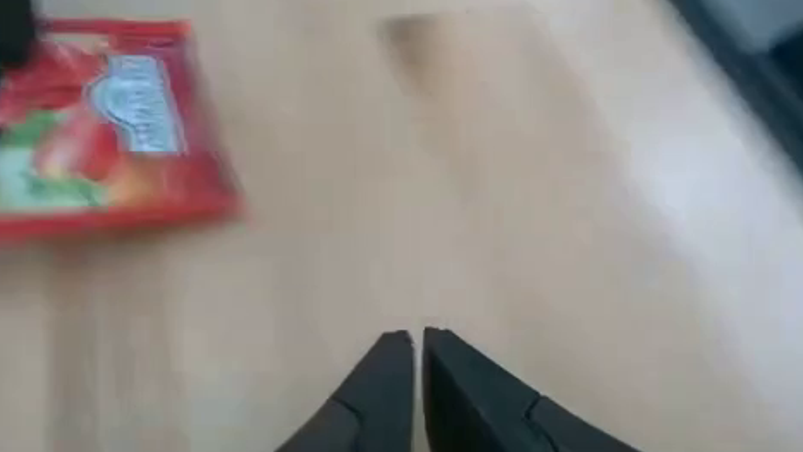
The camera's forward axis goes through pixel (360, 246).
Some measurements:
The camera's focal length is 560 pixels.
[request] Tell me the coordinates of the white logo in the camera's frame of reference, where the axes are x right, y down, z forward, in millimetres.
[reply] [-58, -38, 139]
